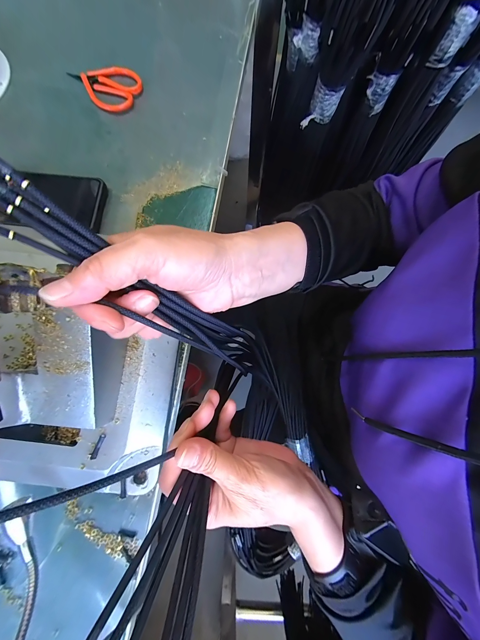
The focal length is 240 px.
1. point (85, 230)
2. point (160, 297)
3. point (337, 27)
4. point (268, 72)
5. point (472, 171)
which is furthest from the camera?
point (268, 72)

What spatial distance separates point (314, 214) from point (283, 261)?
56mm

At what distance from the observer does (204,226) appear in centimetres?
31.5

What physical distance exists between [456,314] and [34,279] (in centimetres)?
26.0

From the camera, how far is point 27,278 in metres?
0.15

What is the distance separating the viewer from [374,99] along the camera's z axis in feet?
1.14

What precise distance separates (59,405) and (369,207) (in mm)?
327

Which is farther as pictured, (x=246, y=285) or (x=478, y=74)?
(x=478, y=74)

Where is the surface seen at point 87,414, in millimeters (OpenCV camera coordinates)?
(-129, 80, 205)

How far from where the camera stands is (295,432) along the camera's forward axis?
0.38 m

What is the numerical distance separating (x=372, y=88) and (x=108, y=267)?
0.44 metres

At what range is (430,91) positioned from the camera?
0.35 meters

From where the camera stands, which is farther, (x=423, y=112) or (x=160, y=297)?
(x=423, y=112)

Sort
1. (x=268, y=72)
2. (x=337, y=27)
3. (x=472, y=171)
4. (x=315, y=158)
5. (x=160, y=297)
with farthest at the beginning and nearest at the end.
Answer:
(x=315, y=158) → (x=268, y=72) → (x=337, y=27) → (x=472, y=171) → (x=160, y=297)

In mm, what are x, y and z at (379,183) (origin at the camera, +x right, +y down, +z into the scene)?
(138, -136, 242)

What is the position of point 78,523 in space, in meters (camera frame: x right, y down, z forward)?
(-0.165, 0.208, 0.248)

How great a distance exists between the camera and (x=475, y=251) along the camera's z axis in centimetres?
14.4

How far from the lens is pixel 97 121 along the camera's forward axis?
346 mm

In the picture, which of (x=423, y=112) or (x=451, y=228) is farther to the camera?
(x=423, y=112)

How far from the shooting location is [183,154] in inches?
13.26

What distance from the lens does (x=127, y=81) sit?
0.35m

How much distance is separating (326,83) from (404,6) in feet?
0.30

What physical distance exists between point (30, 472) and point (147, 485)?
0.376 ft
